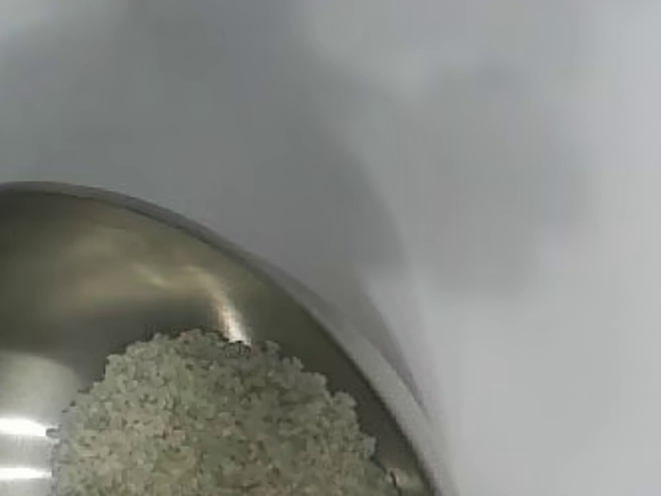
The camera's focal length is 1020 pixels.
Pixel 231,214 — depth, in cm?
29.6 centimetres.
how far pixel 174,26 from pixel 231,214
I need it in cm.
5.7 centimetres.
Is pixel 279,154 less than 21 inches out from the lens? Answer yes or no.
Yes.
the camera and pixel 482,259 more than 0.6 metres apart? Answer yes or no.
No.
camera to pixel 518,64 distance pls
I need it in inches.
10.8 inches.
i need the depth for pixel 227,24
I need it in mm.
298 millimetres.
